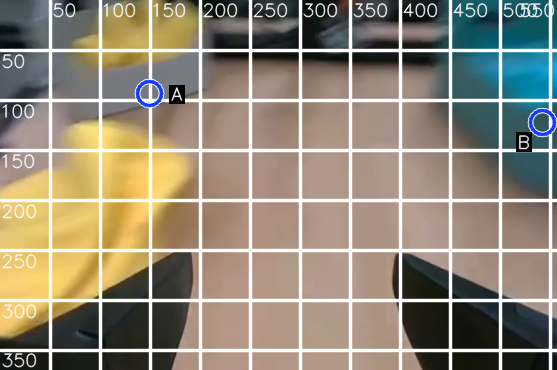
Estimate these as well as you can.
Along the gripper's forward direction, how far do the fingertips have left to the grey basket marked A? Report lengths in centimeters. approximately 35.8 centimeters
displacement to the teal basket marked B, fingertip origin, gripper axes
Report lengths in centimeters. right by 23.3 centimeters, then up by 1.1 centimeters, then forward by 22.5 centimeters
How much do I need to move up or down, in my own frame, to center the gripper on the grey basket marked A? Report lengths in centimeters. up by 2.5 centimeters
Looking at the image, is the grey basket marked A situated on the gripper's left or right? left
